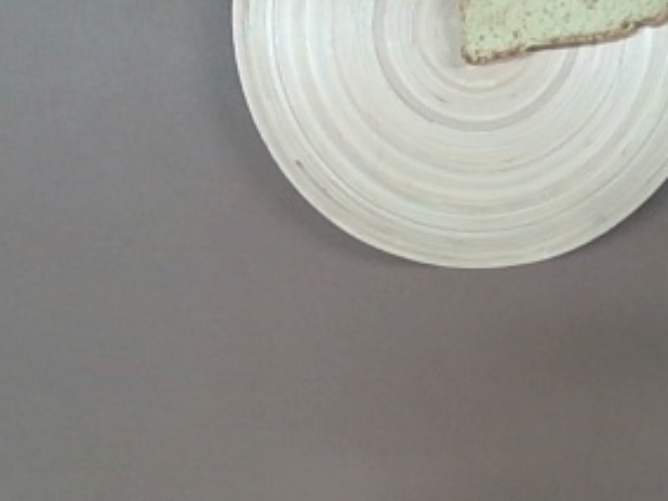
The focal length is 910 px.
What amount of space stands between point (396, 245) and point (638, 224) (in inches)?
6.57

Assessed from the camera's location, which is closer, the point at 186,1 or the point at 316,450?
the point at 186,1

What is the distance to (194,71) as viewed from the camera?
62.1cm

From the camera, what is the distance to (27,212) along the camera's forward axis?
651mm

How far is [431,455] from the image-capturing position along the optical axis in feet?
2.124

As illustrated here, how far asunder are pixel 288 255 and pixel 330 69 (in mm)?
131

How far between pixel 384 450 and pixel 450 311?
0.112 m

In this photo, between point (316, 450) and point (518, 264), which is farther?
point (316, 450)

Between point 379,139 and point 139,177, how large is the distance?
0.554ft

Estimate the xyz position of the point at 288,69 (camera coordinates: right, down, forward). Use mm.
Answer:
(-28, -115, 585)

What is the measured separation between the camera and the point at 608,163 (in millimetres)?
567

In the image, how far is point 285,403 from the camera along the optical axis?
2.145 feet

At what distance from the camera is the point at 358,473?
0.656 metres

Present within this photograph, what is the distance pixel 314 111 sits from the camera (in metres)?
0.590

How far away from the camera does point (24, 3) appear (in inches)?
24.58

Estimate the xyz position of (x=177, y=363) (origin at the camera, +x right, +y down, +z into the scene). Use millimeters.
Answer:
(-109, 80, 658)
